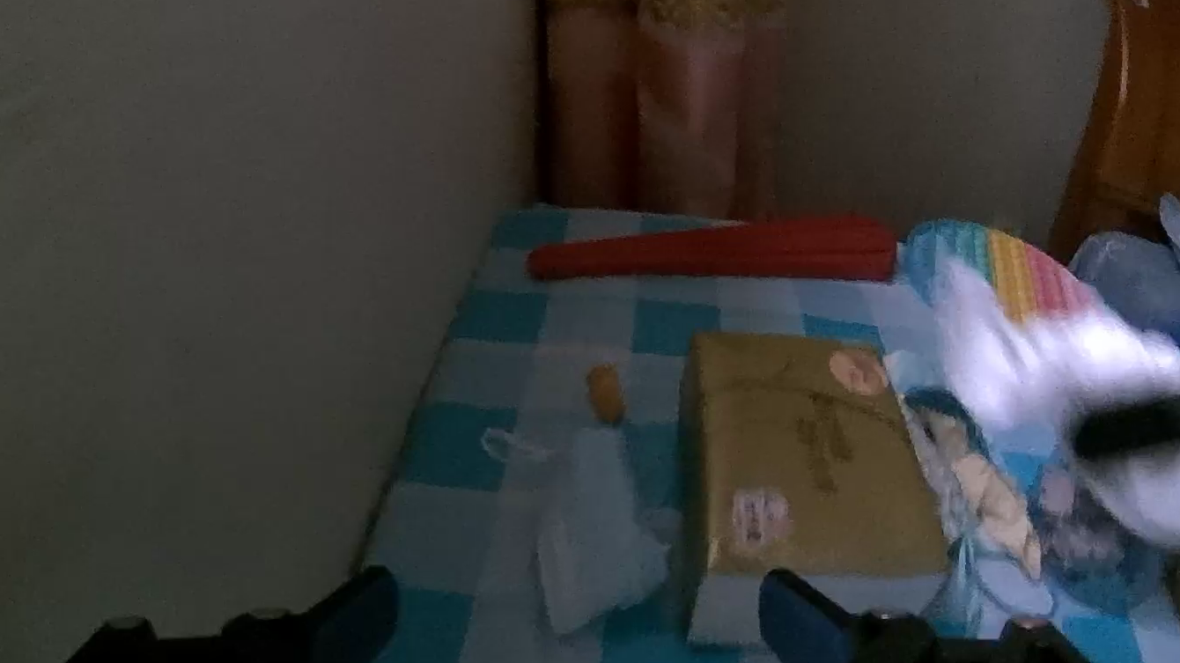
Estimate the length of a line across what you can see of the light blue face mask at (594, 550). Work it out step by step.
Real size ≈ 6.3 cm
Edge pixels: (560, 464), (617, 607)
Apparent size = √((617 - 560)² + (607 - 464)²) = 154 px
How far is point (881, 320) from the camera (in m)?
0.410
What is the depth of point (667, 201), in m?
0.567
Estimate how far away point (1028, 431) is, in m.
0.334
